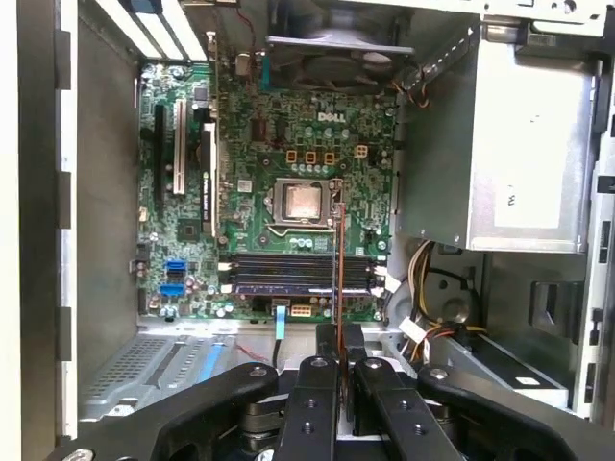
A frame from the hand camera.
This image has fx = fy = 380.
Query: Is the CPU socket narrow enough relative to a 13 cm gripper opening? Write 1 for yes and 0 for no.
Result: 1
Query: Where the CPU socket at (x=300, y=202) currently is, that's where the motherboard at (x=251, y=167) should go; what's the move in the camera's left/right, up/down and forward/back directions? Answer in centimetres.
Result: 5 cm to the right, 3 cm down and 0 cm forward.
